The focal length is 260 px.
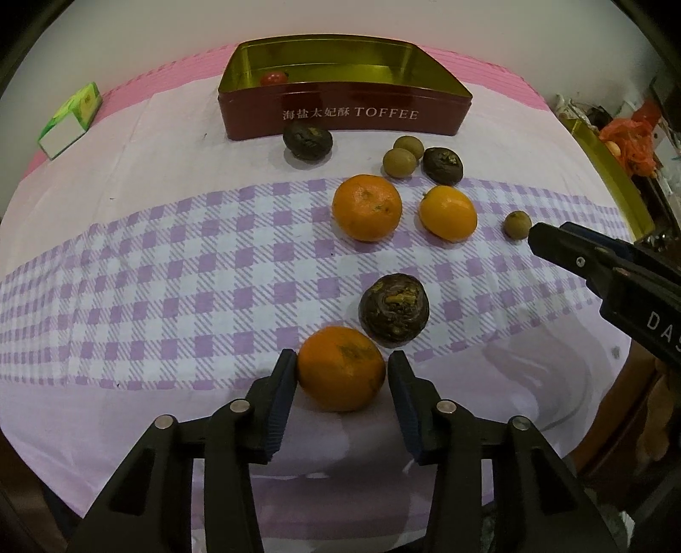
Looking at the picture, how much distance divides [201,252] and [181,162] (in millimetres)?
103

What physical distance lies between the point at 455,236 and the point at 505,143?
20.6 centimetres

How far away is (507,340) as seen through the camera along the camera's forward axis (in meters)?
0.153

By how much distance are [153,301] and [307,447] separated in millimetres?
131

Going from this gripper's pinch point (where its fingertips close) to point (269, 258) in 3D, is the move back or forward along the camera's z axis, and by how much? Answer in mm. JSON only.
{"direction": "forward", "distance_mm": 25}

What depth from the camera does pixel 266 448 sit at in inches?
2.53

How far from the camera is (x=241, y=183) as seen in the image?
0.577 ft

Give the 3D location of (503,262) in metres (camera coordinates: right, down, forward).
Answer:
(0.125, -0.019, 0.173)

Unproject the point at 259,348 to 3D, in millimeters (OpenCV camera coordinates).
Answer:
(-45, 34, 138)

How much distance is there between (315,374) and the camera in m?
0.105

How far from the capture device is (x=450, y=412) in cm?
7.2

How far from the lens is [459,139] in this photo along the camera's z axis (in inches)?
8.77

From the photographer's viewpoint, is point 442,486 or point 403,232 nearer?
point 442,486

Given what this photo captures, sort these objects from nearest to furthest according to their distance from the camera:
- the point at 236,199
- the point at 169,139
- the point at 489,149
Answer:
the point at 236,199 < the point at 169,139 < the point at 489,149

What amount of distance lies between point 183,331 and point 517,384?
0.730ft

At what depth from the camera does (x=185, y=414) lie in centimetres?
11.7

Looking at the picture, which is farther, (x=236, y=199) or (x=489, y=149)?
(x=489, y=149)

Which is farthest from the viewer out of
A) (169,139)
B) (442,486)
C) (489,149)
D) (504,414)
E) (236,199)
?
(489,149)

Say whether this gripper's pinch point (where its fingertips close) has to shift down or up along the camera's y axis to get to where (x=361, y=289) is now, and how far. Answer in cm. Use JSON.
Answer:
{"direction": "up", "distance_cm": 3.3}

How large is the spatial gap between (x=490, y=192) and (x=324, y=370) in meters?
0.210

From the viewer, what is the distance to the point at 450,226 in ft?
0.505

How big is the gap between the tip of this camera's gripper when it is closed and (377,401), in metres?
0.035

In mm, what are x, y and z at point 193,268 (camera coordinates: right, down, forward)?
(-95, -12, 150)

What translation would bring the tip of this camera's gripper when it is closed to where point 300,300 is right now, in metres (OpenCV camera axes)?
(-0.023, -0.027, 0.019)

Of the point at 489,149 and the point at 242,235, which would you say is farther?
the point at 489,149

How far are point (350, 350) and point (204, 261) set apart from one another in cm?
11.1

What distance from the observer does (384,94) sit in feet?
0.566
